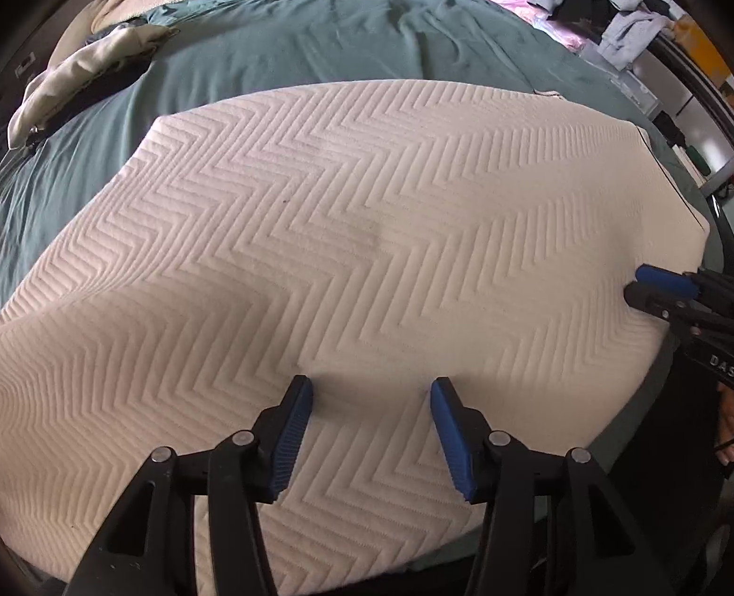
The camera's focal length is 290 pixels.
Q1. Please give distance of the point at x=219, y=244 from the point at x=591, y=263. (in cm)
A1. 20 cm.

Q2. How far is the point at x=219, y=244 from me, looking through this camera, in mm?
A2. 117 mm.

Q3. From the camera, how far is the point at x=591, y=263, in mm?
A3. 135 mm.

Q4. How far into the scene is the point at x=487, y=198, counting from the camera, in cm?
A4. 14 cm.

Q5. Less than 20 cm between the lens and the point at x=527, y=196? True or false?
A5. True.

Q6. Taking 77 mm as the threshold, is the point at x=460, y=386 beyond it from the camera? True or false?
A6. True.

